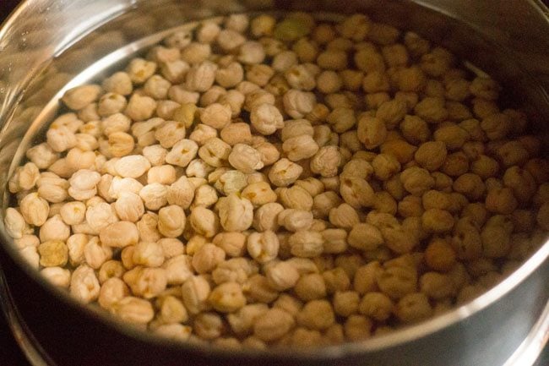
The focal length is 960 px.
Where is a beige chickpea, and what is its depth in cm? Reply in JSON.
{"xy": [234, 270], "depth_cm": 25.6}
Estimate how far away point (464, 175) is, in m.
0.277
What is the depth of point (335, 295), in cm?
25.3
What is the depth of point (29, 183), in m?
0.282
